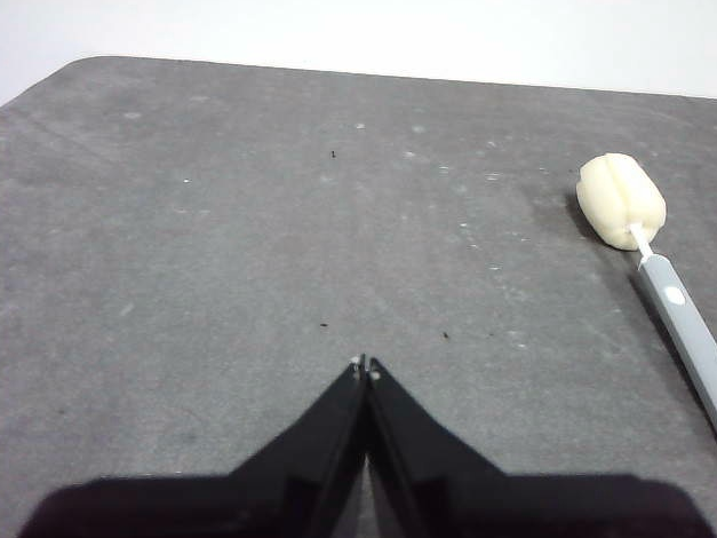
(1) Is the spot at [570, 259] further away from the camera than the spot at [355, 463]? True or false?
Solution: True.
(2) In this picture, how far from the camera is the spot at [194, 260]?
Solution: About 34.5 cm.
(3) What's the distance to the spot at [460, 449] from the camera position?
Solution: About 8.6 cm.
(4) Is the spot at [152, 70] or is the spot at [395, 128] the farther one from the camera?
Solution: The spot at [152, 70].
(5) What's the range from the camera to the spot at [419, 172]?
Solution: About 48.1 cm.
